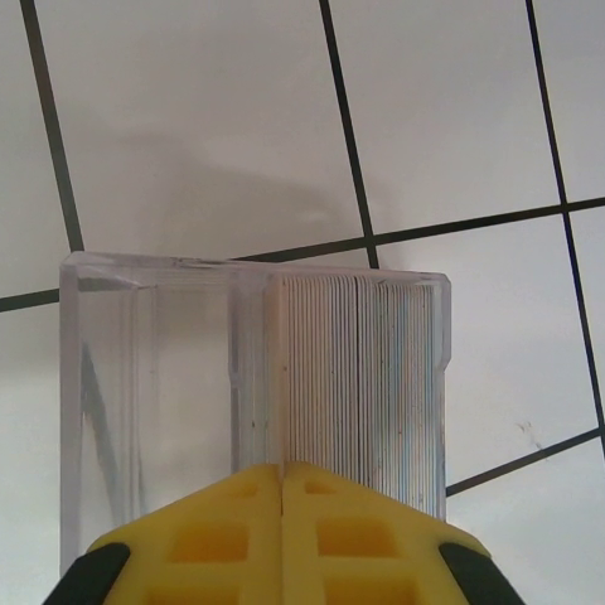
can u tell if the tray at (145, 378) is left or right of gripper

left

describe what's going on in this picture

a clear plastic box with two sections sits on a white tiled surface with dark grout lines. the right section is packed with a row of thin cards or sheets standing on edge, while the left one looks empty. a yellow gripper with black parts reaches in from the bottom.

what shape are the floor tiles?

they look like flat four-sided tiles, square or rectangular.

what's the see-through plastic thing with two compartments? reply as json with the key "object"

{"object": "clear plastic card holder or box"}

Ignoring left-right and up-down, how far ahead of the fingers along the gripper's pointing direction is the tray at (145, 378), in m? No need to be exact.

0.06 m

